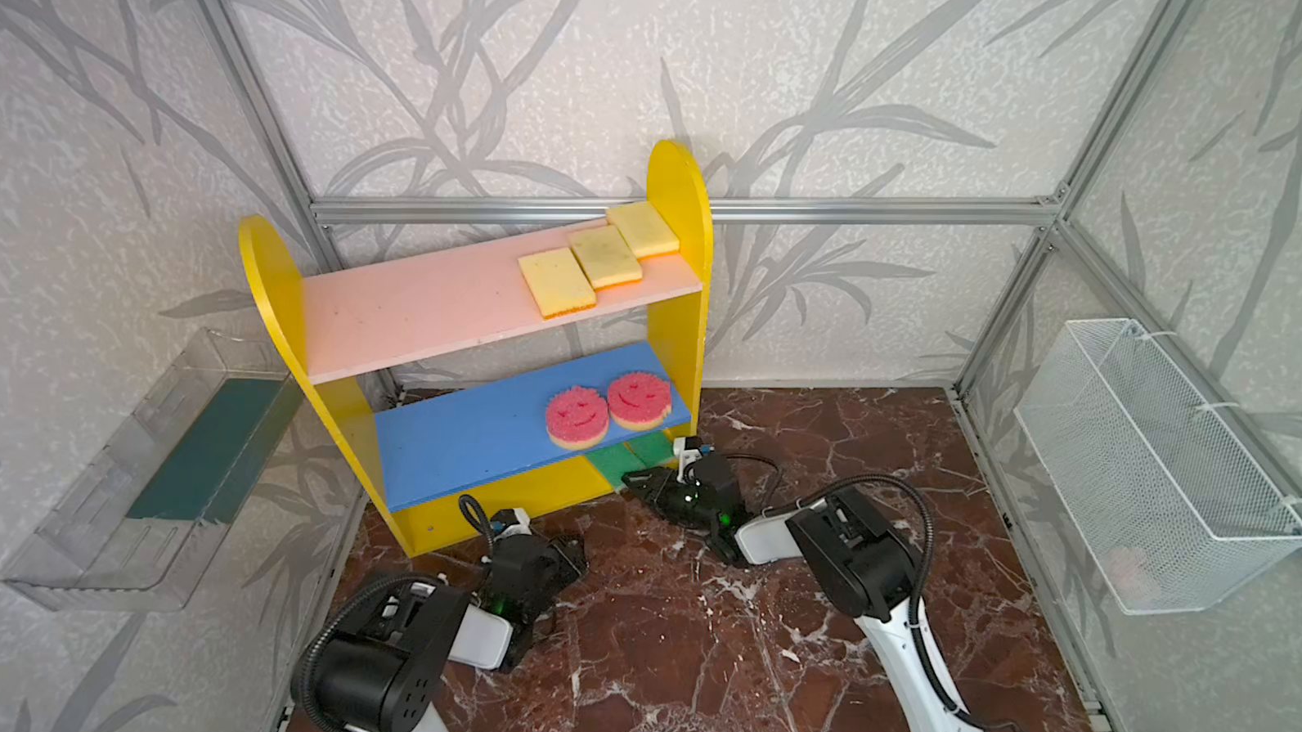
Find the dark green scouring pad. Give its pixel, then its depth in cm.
(204, 492), 61.1 cm
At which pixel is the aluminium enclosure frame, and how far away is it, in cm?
(1014, 207), 96.9 cm
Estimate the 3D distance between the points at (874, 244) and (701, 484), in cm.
53.8
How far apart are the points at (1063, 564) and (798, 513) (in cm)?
61.0
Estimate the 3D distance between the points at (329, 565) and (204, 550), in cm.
44.2
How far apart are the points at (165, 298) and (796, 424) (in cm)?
98.6
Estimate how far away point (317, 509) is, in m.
1.03
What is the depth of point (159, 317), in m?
0.70
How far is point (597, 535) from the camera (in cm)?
101.8
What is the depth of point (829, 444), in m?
1.15
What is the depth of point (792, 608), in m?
0.94
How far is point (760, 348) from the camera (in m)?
1.22
